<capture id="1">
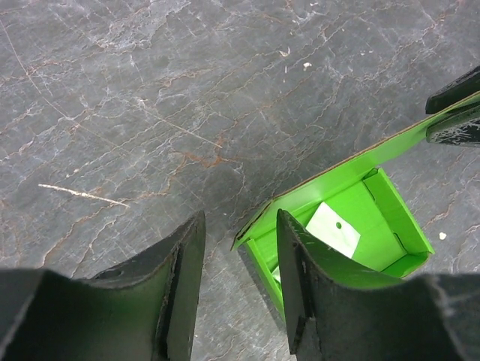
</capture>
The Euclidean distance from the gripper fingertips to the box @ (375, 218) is 159 millimeters.
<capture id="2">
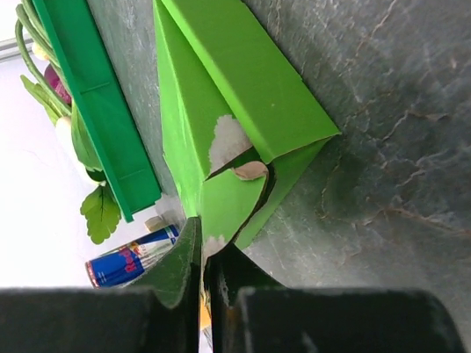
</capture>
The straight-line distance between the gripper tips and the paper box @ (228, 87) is 69 millimeters.
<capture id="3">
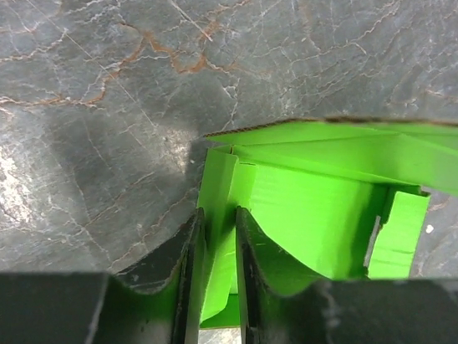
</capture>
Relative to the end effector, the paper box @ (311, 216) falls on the right.
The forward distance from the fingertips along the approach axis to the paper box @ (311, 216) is 23 millimeters.
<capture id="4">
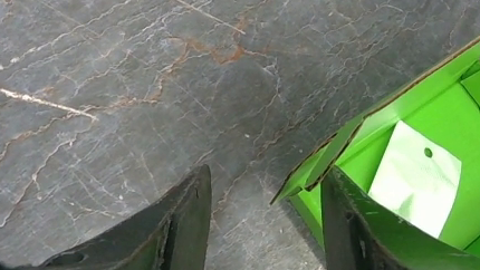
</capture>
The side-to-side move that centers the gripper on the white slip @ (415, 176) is 79 millimeters right.
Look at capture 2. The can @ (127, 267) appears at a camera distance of 456 millimeters.
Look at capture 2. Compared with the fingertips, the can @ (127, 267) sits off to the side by 104 millimeters left.
